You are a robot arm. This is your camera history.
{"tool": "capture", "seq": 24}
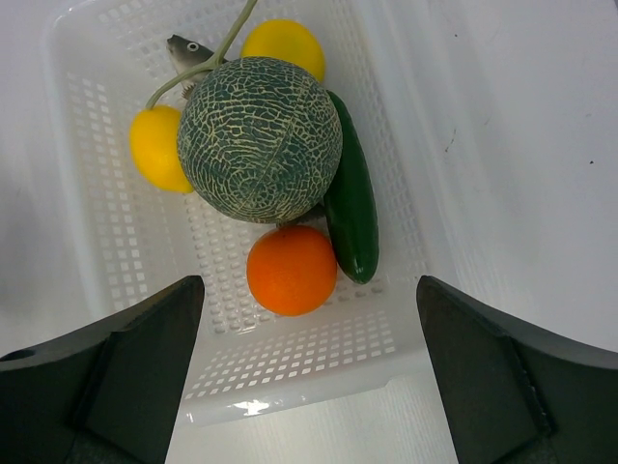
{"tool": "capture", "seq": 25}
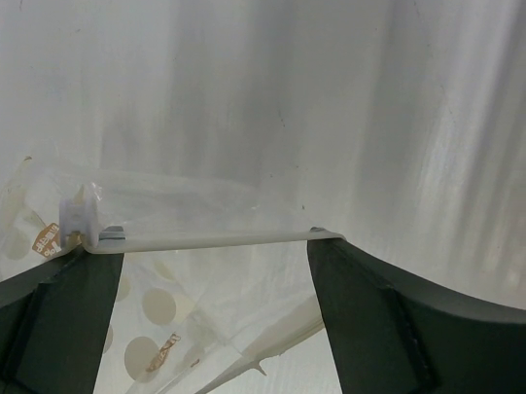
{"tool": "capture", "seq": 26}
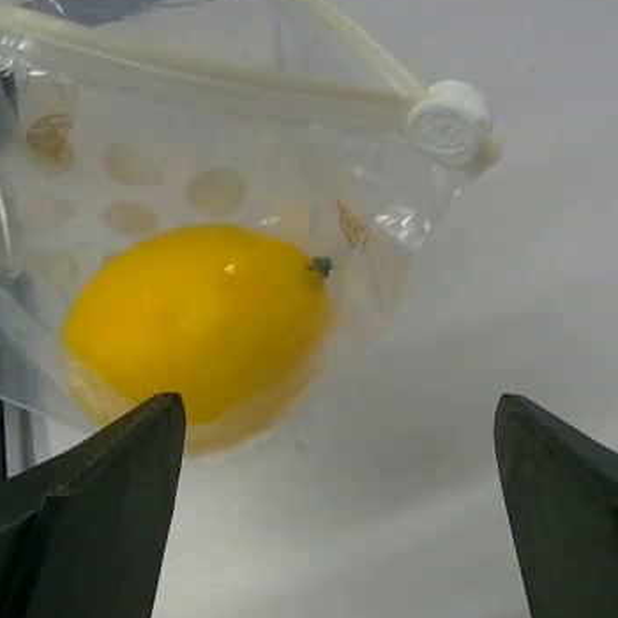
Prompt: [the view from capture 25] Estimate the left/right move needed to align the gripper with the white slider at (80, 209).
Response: 4.1 cm left to line up with the white slider at (80, 209).

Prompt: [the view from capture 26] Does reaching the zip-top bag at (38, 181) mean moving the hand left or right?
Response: My answer: left.

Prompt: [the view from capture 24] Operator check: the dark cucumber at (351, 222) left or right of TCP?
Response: I'd say right.

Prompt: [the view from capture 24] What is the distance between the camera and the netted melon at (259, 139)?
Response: Its depth is about 23.4 cm.

